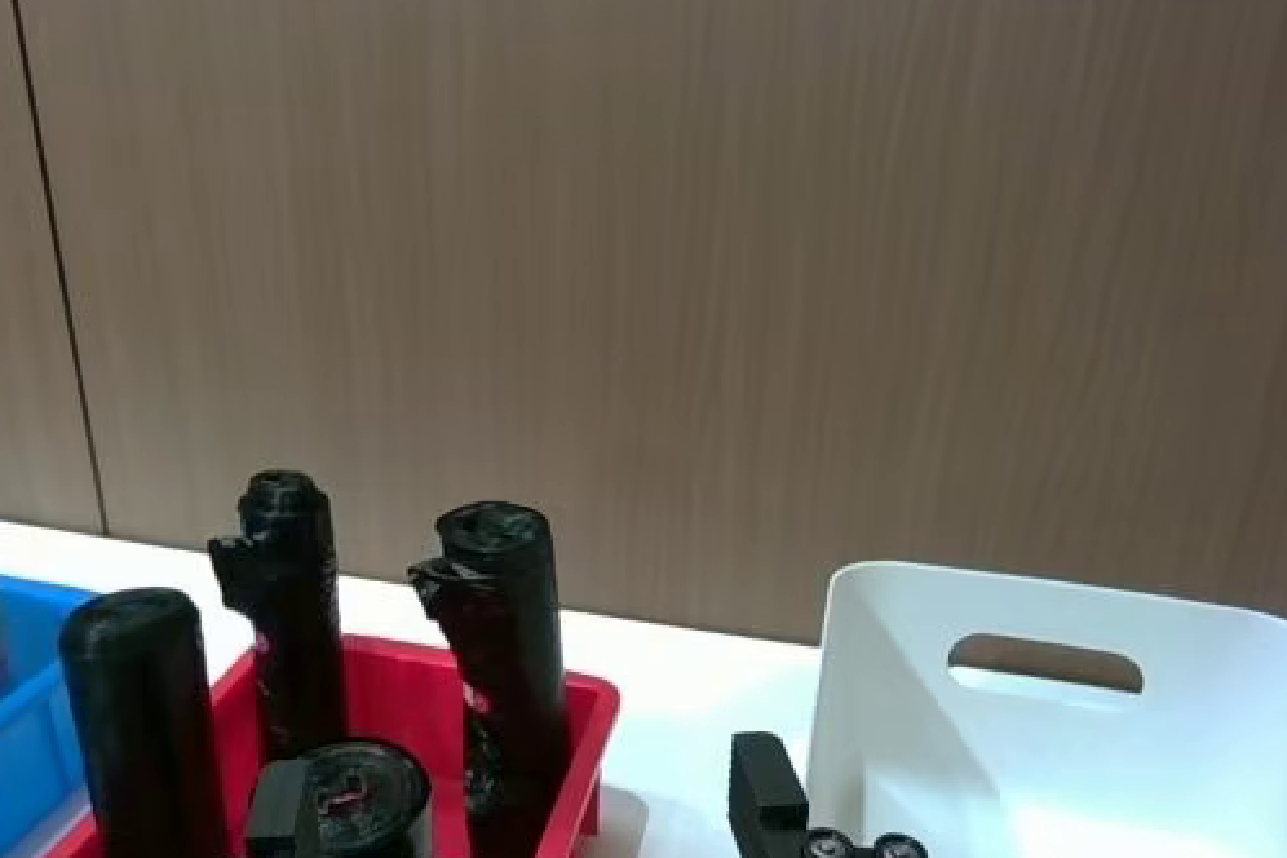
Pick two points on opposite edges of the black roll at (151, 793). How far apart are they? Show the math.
True size ≈ 4.2 cm
Edges: (90, 805), (217, 782)
Apparent size = √((217 - 90)² + (805 - 782)²) = 129 px
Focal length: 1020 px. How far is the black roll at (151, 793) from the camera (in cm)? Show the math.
Distance from the camera = focal length × true size / apparent size = 1020 × 4.2 / 129 = 33.2 cm
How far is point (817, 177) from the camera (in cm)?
51.9
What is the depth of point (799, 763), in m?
0.508
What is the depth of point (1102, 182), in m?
0.479
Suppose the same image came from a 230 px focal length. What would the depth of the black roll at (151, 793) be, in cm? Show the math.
Distance from the camera = focal length × true size / apparent size = 230 × 4.2 / 129 = 7.5 cm
